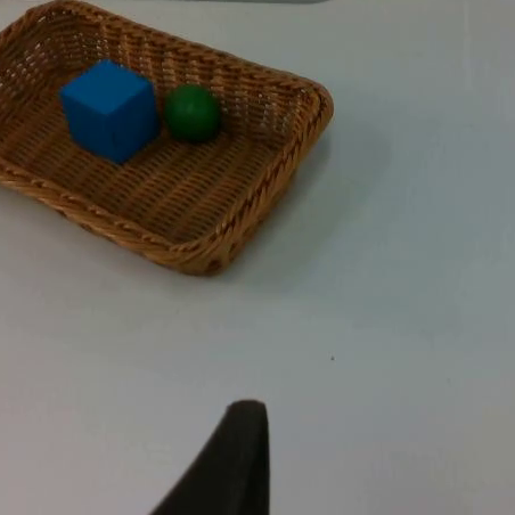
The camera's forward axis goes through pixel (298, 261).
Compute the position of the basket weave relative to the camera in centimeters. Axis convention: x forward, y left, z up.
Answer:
(52.7, 8.7, 4.3)
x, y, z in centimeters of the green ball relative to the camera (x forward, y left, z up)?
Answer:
(54.3, 8.3, 11.6)
